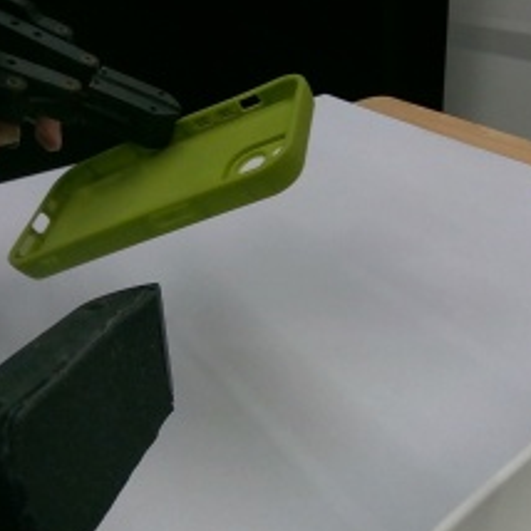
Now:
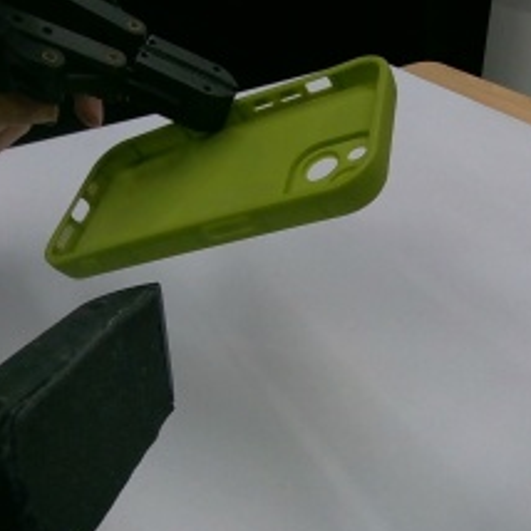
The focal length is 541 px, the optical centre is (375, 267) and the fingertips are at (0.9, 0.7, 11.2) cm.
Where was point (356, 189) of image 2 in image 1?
[277, 172]
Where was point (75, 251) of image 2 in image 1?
[36, 252]
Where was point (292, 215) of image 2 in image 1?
[226, 200]
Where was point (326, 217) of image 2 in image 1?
[254, 200]
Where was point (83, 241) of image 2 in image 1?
[44, 246]
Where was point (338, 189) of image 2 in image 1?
[263, 173]
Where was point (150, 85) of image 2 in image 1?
[102, 107]
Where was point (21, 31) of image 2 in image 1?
out of view
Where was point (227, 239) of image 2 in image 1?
[172, 227]
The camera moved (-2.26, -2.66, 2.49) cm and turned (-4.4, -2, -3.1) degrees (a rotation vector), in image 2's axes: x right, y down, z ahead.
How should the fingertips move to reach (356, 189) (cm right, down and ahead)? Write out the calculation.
Match in image 1: (277, 172)
Lens distortion: small
Corrected for the turn = (277, 172) rotated by (4.4, 2, 3.1) degrees = (301, 124)
Disparity in y = 124 − 189 = -65 px
Pixels from centre = 124 − 267 = -143 px
Depth = (focal length × move down − pixels from centre × move ahead) / disparity = (541 × (-2.66) − (-143) × 2.49) / (-65) = (-1439.06 − (-356.07)) / (-65) = -1082.99 / (-65) = 16.7 cm
Right of the camera = (x − centre x) × depth / focal length = (356 − 375) × 16.7 / 541 = -0.6 cm
Down from the camera = (y − centre y) × depth / focal length = (189 − 267) × 16.7 / 541 = -2.4 cm
Offset = (right, down, depth) − fingertips = (-0.6, -2.4, 16.7) − (0.9, 0.7, 11.2) = (-1.5, -3.1, 5.5) cm
Between the fingers? no
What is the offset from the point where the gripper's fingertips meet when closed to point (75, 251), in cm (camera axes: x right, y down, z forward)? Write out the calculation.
Match in image 1: (36, 252)
Lens distortion: small
Corrected for the turn = (36, 252) rotated by (4.4, 2, 3.1) degrees = (62, 193)
Disparity in y = 193 − 251 = -58 px
Pixels from centre = 193 − 267 = -74 px
Depth = (focal length × move down − pixels from centre × move ahead) / disparity = (541 × (-2.66) − (-74) × 2.49) / (-58) = (-1439.06 − (-184.26)) / (-58) = -1254.8 / (-58) = 21.6 cm
Right of the camera = (x − centre x) × depth / focal length = (75 − 375) × 21.6 / 541 = -12.0 cm
Down from the camera = (y − centre y) × depth / focal length = (251 − 267) × 21.6 / 541 = -0.6 cm
Offset = (right, down, depth) − fingertips = (-12.0, -0.6, 21.6) − (0.9, 0.7, 11.2) = (-12.9, -1.3, 10.4) cm
Between the fingers? no
